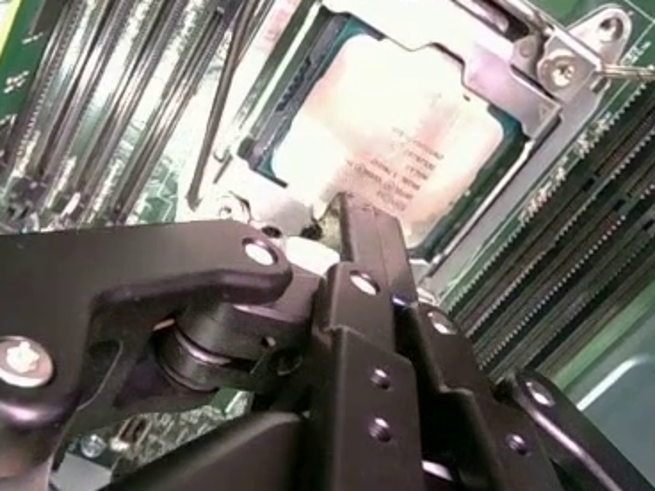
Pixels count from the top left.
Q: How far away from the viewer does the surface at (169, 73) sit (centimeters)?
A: 16.2 centimeters
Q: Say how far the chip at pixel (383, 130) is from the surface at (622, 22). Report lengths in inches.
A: 2.2 inches
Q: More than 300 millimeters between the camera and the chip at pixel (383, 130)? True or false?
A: false
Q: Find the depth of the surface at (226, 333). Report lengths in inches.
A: 4.4 inches
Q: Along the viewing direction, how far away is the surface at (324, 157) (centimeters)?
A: 16.6 centimeters
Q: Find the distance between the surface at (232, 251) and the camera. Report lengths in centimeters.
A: 11.3 centimeters
